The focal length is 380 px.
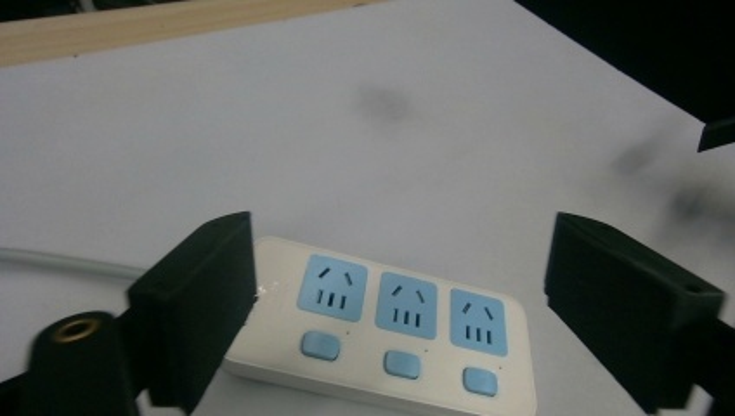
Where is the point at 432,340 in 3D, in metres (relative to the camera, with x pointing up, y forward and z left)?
(-0.071, 0.201, -0.035)

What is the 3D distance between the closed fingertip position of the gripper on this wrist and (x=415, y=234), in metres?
0.17

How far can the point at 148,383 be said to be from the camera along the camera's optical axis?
67mm

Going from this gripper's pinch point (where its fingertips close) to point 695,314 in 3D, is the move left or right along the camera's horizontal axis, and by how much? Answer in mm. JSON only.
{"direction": "right", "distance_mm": 46}

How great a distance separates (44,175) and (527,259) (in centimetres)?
33.9

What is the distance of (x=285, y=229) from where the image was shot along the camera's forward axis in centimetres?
25.5

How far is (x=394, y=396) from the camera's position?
18.1cm

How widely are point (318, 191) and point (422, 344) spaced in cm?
13.5

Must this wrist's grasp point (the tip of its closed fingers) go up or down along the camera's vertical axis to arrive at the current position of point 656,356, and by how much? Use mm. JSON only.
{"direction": "down", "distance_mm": 20}

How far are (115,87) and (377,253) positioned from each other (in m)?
0.25

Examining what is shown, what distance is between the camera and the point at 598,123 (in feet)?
1.41

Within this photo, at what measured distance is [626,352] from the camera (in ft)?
0.24

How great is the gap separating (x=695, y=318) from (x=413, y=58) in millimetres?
405

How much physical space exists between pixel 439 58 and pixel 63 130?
0.36 meters

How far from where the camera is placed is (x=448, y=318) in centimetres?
21.0

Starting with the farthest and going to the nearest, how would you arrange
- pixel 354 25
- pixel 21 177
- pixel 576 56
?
pixel 576 56, pixel 354 25, pixel 21 177

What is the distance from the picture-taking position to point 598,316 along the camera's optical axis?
8.0 cm

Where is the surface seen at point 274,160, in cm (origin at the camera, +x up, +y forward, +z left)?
(3.7, 29.0, 7.1)

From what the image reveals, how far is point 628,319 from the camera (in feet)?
0.24

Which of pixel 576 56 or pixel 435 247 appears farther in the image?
pixel 576 56

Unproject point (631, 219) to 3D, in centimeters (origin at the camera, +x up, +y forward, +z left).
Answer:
(-1.0, 34.5, -24.4)

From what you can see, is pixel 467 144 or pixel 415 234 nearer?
pixel 415 234

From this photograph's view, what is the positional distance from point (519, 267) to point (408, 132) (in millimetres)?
151

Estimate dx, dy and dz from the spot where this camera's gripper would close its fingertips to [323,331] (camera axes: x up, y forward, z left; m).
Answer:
(-0.055, 0.077, 0.032)

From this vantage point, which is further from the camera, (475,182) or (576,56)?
(576,56)

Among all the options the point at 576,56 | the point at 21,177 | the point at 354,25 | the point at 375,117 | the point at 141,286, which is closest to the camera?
the point at 141,286

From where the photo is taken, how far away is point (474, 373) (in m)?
0.19
